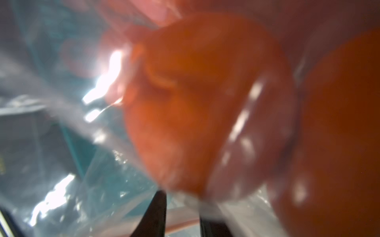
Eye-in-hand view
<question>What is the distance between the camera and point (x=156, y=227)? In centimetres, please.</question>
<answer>Looks like 6.1 centimetres.</answer>
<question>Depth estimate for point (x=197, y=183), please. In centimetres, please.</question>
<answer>I'd say 9.4 centimetres.</answer>
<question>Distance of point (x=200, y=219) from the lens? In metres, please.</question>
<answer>Its depth is about 0.068 metres.</answer>
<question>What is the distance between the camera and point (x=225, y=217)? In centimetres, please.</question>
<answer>Its depth is about 7.3 centimetres.</answer>
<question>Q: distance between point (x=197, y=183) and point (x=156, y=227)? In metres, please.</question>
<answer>Approximately 0.040 metres.</answer>
